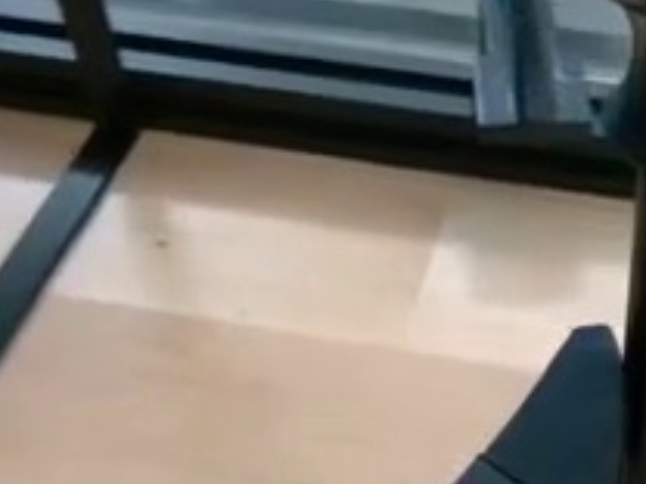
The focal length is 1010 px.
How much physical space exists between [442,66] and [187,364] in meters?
0.091

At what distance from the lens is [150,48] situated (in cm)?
26.3

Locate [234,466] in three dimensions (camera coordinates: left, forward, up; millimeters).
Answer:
(15, 201, -43)

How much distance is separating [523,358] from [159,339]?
0.249 feet

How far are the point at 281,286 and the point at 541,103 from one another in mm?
70

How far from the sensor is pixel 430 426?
0.199 meters

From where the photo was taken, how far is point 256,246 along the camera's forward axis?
23.7 cm

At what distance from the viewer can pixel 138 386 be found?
21.7 cm

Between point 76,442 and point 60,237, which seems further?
point 60,237

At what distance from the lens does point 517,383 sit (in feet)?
0.663

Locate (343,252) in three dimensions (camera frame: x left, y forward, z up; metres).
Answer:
(-0.006, 0.232, -0.002)

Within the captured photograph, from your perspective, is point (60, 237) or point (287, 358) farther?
point (60, 237)

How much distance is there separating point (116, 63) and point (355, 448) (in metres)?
0.114

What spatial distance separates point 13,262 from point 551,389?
177mm

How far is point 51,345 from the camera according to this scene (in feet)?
0.743

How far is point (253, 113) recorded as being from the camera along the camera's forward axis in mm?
258

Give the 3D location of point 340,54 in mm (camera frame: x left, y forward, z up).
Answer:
(-5, 255, 47)

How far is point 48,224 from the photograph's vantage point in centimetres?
24.8

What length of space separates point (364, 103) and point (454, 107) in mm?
22

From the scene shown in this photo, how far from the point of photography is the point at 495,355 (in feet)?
0.681
